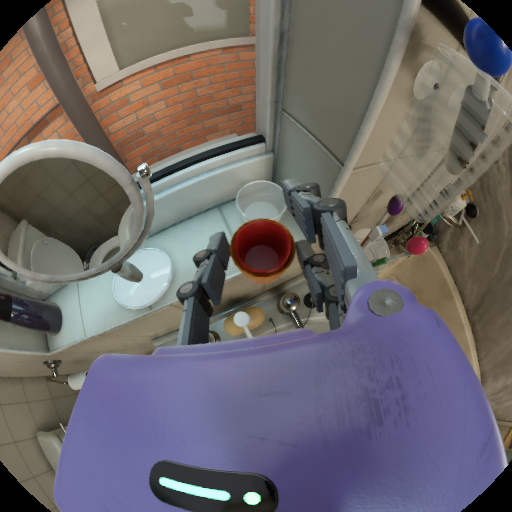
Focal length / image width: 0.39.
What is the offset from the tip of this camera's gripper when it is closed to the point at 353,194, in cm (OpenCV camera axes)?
(10.7, -6.0, 4.9)

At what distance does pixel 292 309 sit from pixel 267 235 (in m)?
0.25

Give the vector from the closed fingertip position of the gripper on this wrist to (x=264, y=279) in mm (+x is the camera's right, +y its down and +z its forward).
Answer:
(4, 28, 13)

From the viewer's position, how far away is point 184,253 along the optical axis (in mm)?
276

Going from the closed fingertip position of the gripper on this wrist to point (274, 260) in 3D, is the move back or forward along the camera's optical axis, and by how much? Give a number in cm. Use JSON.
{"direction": "forward", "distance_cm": 5.2}

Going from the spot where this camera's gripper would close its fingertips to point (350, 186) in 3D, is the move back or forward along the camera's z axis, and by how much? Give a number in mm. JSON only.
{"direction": "forward", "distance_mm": 28}

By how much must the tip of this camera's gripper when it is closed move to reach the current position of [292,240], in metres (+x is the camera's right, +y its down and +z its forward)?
(0.029, -0.004, 0.020)

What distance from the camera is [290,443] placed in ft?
0.06

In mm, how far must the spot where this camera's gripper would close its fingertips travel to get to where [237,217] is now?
161

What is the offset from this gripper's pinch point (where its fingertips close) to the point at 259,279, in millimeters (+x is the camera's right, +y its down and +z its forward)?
(0, 28, 15)

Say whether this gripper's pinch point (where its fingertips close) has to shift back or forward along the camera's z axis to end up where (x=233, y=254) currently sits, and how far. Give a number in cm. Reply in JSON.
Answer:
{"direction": "forward", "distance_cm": 1.8}

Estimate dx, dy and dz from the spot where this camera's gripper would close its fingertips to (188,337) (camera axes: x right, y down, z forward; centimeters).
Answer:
(-3.1, 4.4, -7.1)

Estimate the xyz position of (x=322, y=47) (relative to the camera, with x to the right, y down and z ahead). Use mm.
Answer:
(51, -159, 84)

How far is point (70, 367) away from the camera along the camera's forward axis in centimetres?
40.4

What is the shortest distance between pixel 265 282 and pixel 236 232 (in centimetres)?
5.4

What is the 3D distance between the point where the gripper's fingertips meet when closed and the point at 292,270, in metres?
0.28

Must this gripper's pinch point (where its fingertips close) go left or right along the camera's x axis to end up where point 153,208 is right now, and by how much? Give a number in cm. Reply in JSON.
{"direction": "left", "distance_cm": 9.8}

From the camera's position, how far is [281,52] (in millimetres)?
119

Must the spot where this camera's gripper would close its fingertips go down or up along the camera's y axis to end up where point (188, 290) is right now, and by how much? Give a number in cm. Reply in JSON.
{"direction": "down", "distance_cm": 2.8}

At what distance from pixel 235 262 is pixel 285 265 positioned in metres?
0.05
